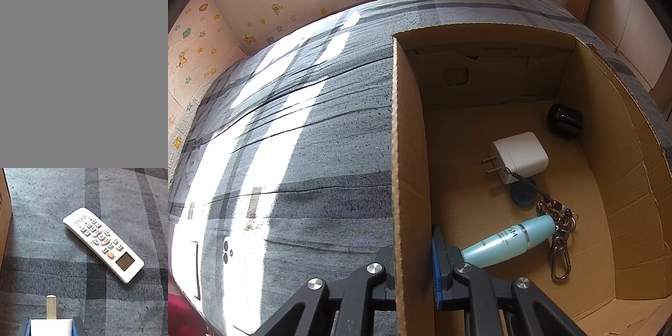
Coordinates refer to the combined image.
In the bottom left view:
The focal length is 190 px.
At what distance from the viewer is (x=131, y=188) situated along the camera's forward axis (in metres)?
0.361

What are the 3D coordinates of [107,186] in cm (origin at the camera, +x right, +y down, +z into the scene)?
(5.0, -13.2, 35.2)

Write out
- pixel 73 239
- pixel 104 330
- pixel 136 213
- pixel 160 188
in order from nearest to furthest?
pixel 104 330
pixel 73 239
pixel 136 213
pixel 160 188

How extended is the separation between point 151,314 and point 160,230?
0.153 metres

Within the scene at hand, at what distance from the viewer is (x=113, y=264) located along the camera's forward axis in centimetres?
25.7

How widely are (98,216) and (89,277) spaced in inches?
4.30

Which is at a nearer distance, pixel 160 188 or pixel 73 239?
pixel 73 239

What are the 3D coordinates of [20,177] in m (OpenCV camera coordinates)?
(-0.120, -0.152, 0.335)

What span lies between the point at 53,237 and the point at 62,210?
60mm

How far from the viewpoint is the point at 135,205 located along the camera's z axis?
336 mm

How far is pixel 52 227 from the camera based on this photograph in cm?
28.5

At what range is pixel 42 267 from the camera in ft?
0.815

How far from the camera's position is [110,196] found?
1.107 ft

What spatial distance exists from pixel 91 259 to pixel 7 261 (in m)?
0.120

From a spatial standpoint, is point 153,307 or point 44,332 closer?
point 44,332

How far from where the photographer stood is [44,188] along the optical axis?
0.324 metres

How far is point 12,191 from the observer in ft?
1.011

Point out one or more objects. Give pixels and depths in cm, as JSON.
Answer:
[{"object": "white remote control", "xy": [103, 244], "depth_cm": 26.6}]
